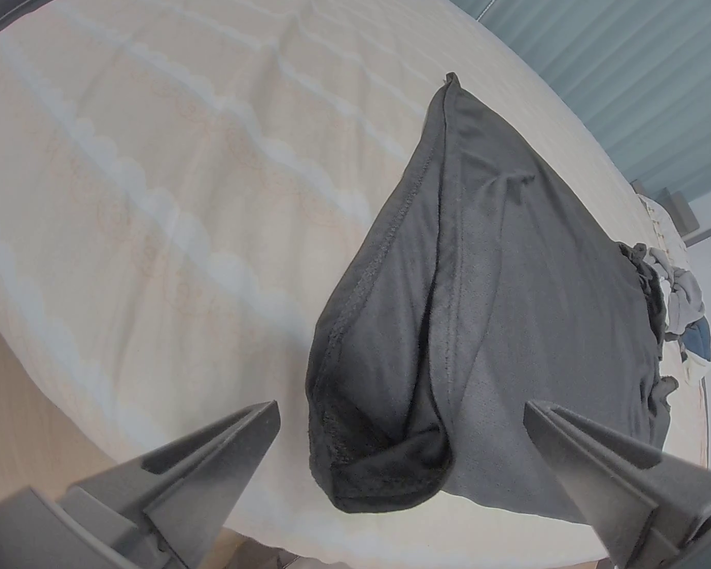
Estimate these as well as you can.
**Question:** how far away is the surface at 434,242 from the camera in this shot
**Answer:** 16.1 cm

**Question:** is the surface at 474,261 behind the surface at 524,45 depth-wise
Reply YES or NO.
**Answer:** NO

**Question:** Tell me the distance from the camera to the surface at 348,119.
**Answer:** 17.7 cm

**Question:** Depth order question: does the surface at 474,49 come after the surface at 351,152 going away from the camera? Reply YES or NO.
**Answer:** YES

